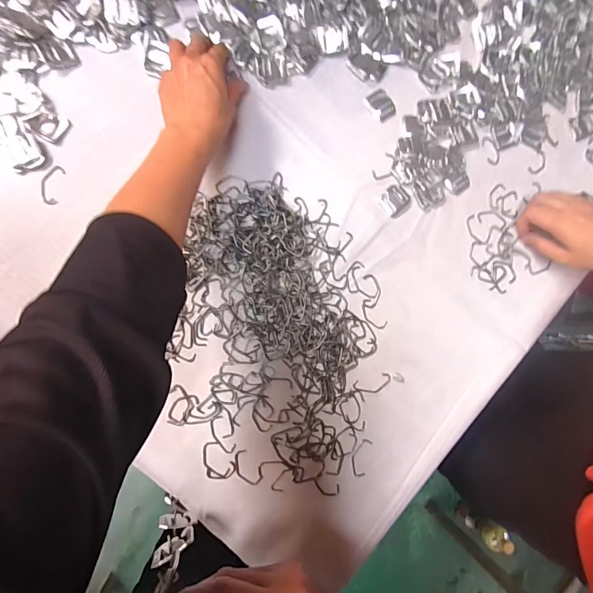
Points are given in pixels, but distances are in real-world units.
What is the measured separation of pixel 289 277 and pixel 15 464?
0.313 meters

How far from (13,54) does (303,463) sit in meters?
0.529

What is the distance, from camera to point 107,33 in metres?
0.427

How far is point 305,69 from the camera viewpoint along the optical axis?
45.8 centimetres

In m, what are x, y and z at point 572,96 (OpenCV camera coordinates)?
(0.357, -0.259, 0.504)

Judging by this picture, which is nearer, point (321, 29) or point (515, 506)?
point (321, 29)

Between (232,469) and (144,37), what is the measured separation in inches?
18.92

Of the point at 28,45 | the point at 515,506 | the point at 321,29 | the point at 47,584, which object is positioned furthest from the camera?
the point at 515,506

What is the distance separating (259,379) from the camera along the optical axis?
0.427 metres

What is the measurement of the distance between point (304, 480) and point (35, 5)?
1.914 ft

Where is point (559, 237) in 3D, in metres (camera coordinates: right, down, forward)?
(0.295, -0.066, 0.437)

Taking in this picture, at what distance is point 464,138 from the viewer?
0.477m

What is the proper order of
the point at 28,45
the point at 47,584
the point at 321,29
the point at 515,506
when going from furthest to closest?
the point at 515,506, the point at 321,29, the point at 28,45, the point at 47,584

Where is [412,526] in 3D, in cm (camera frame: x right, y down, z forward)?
(37.0, 73.2, 124.0)

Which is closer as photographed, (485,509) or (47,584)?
(47,584)

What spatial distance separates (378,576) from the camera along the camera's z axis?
3.790 feet

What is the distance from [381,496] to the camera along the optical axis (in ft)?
1.423

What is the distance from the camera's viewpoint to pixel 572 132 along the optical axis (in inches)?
19.80

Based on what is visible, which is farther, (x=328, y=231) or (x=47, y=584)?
(x=328, y=231)

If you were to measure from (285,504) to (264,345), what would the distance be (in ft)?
0.565

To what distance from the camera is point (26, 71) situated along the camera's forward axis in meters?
0.412

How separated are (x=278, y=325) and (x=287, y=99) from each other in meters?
0.263

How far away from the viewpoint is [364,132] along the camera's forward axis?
46.5 cm
